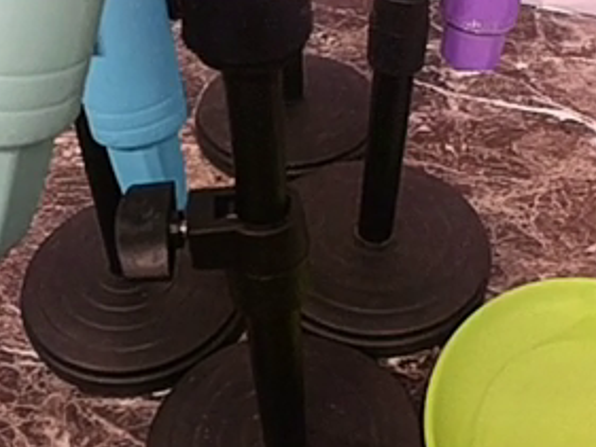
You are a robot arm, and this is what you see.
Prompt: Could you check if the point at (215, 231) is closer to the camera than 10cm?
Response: no

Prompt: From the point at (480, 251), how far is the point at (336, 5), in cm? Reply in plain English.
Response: As the crow flies, the point at (480, 251) to the point at (336, 5) is 26.1cm.

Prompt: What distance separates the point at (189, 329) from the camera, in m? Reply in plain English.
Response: From the viewpoint of this photo, the point at (189, 329) is 0.307m away.

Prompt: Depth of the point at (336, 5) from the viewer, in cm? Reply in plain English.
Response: In camera coordinates, the point at (336, 5) has a depth of 52.1cm.

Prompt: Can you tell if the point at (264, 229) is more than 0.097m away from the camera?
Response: yes

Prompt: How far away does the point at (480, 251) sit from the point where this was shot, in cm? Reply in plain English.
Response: Seen from the camera, the point at (480, 251) lies at a depth of 33.6cm.

